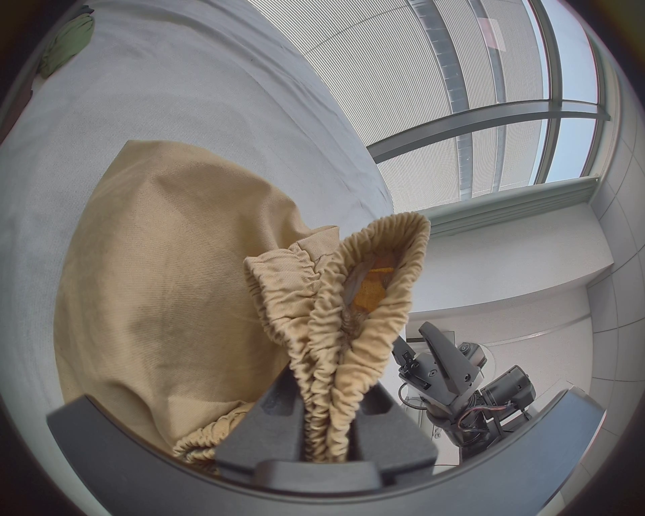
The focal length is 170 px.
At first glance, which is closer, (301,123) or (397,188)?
(301,123)

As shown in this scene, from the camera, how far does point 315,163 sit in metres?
0.369

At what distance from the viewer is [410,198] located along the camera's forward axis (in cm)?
139.8

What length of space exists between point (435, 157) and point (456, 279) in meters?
1.170

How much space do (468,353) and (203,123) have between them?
1.416ft

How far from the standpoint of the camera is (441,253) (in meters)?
1.615

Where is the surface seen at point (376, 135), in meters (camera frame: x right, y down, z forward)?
(0.386, -0.874, 1.045)

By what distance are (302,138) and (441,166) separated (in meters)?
1.265

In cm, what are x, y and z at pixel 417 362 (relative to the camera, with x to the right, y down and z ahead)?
(12.5, 13.7, 19.2)

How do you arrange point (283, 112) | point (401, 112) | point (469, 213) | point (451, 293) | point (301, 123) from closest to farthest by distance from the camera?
point (283, 112) → point (301, 123) → point (401, 112) → point (469, 213) → point (451, 293)

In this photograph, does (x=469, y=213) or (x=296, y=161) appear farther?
(x=469, y=213)

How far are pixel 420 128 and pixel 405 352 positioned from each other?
1.358m

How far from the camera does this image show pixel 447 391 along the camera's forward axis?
0.414ft

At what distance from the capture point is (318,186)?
360 mm

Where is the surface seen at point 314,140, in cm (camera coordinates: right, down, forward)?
(-1.9, -30.1, 39.2)

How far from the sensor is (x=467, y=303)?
1362mm

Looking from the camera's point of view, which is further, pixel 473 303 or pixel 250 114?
pixel 473 303

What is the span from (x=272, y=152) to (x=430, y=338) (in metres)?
0.326

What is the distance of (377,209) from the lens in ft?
2.541

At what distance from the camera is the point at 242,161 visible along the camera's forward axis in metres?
0.205

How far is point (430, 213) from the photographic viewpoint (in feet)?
4.653

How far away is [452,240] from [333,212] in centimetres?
180.0

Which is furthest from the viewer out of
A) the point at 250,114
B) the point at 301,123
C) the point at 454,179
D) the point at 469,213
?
the point at 469,213
